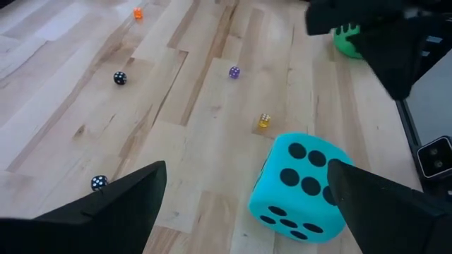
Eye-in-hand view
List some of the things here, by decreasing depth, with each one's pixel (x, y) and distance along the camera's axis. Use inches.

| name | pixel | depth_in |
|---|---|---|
| small orange die | [137, 11] | 17.5 |
| small purple die | [234, 72] | 14.5 |
| small black die | [119, 77] | 13.2 |
| large turquoise die | [292, 196] | 7.4 |

